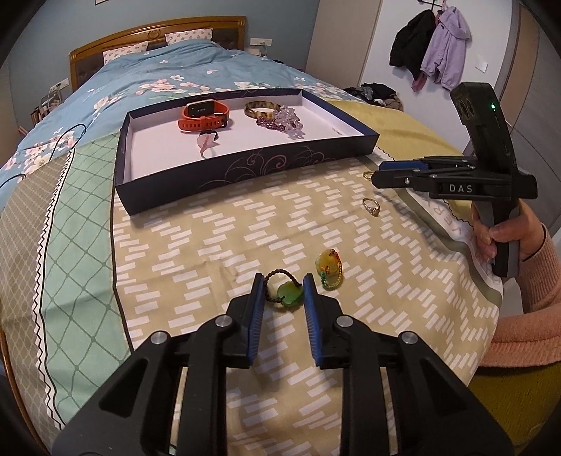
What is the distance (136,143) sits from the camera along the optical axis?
0.21 m

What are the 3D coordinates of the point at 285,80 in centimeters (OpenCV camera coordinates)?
(1.4, -69.4, 86.5)

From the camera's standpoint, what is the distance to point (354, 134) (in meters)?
0.28

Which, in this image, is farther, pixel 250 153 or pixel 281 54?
pixel 281 54

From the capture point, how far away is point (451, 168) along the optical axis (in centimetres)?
14.3

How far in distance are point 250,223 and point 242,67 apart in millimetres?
1254

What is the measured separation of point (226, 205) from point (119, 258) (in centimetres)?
9.6

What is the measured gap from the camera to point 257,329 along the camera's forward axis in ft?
0.29

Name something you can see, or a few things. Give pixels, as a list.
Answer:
- small gold ring (372,207)
- orange watch (205,116)
- pink ring (207,142)
- brown beaded band (288,295)
- yellow-stone ring (330,268)
- bangle (261,109)

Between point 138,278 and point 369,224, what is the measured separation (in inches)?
7.38

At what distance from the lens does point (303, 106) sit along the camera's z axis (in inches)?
13.81

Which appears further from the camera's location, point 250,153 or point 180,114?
point 180,114

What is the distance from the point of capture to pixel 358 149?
0.25m

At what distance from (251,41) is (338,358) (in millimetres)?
2616

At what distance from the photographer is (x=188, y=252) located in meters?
0.14

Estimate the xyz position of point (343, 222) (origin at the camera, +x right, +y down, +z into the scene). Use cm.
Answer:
(5.1, -0.3, 17.7)

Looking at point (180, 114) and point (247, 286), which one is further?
point (180, 114)

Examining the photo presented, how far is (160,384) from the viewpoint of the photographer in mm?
46
